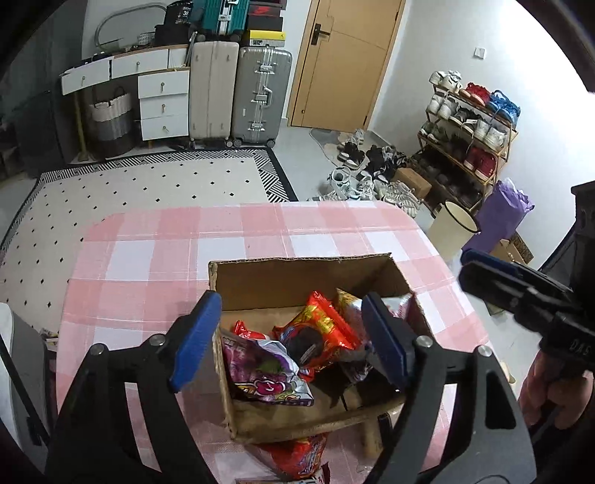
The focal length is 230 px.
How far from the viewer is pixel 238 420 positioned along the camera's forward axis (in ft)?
0.622

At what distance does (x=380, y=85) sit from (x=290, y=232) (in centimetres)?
255.5

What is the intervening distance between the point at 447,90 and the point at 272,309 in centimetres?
190.1

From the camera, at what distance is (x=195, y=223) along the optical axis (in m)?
0.389

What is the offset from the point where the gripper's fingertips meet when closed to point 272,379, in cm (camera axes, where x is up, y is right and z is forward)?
(-10.1, -1.8, 5.1)

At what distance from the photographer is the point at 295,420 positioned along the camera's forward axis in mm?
199

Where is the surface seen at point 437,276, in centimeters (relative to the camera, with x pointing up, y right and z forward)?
(-9.6, 32.0, 42.7)

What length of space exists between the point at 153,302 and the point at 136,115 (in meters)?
1.790

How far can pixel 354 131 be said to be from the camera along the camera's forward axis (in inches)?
96.17

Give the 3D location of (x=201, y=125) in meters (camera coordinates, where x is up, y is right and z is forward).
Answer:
(0.802, -0.677, 1.485)

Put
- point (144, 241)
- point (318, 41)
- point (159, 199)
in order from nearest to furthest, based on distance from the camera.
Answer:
1. point (144, 241)
2. point (159, 199)
3. point (318, 41)

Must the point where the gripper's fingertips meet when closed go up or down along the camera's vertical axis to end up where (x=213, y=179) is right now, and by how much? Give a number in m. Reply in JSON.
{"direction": "up", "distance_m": 0.372}

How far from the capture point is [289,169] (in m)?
1.591

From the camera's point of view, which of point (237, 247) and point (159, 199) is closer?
point (237, 247)

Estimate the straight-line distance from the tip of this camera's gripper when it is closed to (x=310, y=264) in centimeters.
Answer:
11.9

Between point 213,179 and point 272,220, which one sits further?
point 213,179

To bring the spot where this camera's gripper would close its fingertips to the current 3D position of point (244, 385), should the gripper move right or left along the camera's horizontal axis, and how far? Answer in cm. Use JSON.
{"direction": "left", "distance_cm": 4.5}

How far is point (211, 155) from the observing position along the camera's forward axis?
1550mm

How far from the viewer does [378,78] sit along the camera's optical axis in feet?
6.599

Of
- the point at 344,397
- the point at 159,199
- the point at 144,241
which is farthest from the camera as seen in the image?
the point at 159,199

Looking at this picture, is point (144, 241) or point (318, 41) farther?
point (318, 41)

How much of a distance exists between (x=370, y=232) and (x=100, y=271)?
0.533 m

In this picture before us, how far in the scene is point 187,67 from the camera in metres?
1.133

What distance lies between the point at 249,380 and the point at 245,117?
1712 millimetres

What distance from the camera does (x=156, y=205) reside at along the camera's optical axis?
111.5 cm

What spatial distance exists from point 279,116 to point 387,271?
1656 mm

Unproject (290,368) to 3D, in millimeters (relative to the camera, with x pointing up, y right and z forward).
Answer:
(-120, -2, 178)
